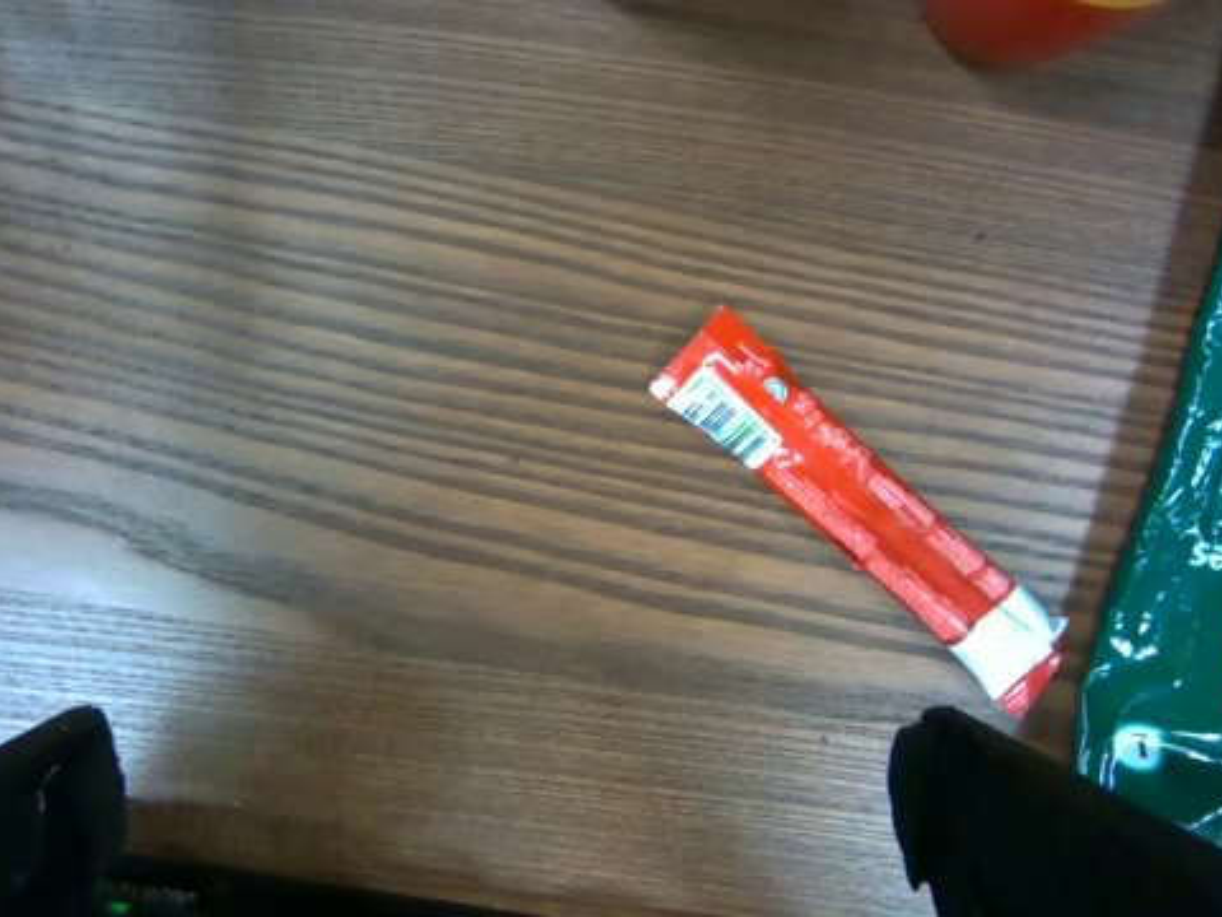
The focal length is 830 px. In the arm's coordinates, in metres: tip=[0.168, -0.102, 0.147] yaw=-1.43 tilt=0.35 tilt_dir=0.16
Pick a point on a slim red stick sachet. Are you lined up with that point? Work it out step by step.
Slim red stick sachet: pixel (731, 385)
Going straight down, the gripper lands at: (521, 516)
Error right in the picture ~ 0.061 m
Error up in the picture ~ 0.041 m
Picture right, in the arm's axes = (cos(yaw), sin(yaw)) = (cos(-1.43), sin(-1.43)) = (0.140, -0.990)
Picture up, in the arm's axes = (-sin(yaw), cos(yaw)) = (0.990, 0.140)
Move = error right * picture right + error up * picture up = 0.061 * (0.140, -0.990) + 0.041 * (0.990, 0.140) = (0.049, -0.055) m
Goal = tip + move = (0.168, -0.102) + (0.049, -0.055) = (0.217, -0.157) m
Distance to move = sqrt(0.049**2 + (-0.055)**2) = 0.074 m
Lined up (within 0.02 m)? 0.074 >= 0.02, so no
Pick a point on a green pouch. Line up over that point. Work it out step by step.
Green pouch: pixel (1207, 711)
Going straight down, the gripper lands at: (521, 516)
Error right in the picture ~ 0.208 m
Error up in the picture ~ -0.055 m
Picture right, in the arm's axes = (cos(yaw), sin(yaw)) = (cos(-1.43), sin(-1.43)) = (0.140, -0.990)
Picture up, in the arm's axes = (-sin(yaw), cos(yaw)) = (0.990, 0.140)
Move = error right * picture right + error up * picture up = 0.208 * (0.140, -0.990) + (-0.055) * (0.990, 0.140) = (-0.025, -0.214) m
Goal = tip + move = (0.168, -0.102) + (-0.025, -0.214) = (0.143, -0.316) m
Distance to move = sqrt((-0.025)**2 + (-0.214)**2) = 0.215 m
Lined up before moving (within 0.02 m)? 0.215 >= 0.02, so no
